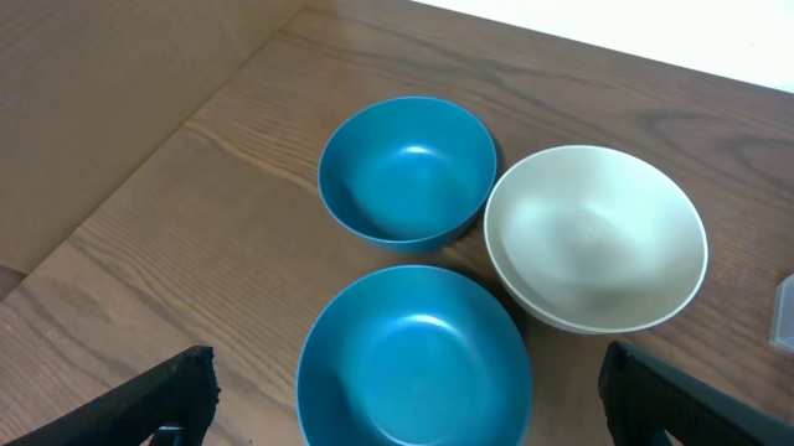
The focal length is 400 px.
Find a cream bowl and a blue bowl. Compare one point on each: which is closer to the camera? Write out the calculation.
Cream bowl: pixel (597, 231), depth ≈ 38.7 cm
Blue bowl: pixel (414, 377), depth ≈ 34.3 cm
Compare the depths: 34.3 < 38.7
Closer: blue bowl
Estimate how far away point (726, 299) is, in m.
0.344
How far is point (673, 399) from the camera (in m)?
0.070
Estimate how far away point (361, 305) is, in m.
0.342
